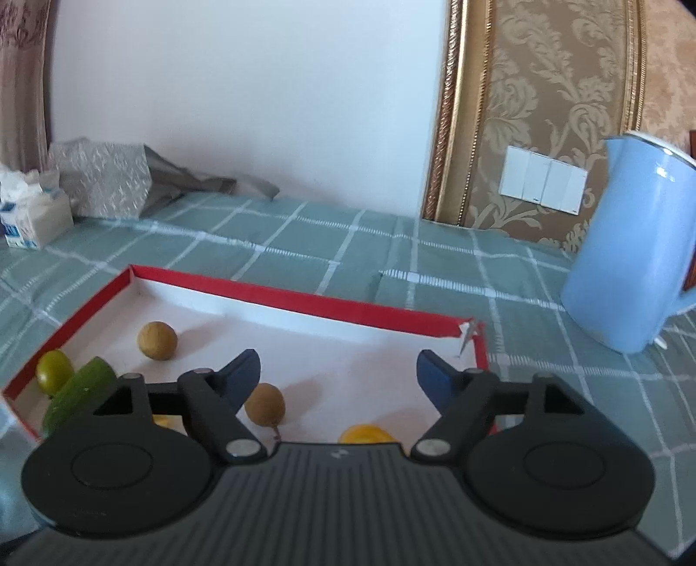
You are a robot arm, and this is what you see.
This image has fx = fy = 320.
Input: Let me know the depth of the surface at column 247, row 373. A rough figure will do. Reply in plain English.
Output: From where the picture was taken, the surface at column 247, row 373 is about 12 cm away.
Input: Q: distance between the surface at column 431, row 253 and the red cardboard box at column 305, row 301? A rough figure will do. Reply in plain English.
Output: In the real scene, the surface at column 431, row 253 and the red cardboard box at column 305, row 301 are separated by 22 cm, point to point.
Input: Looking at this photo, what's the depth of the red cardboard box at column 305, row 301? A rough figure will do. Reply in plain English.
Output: The z-distance from the camera to the red cardboard box at column 305, row 301 is 25 cm.
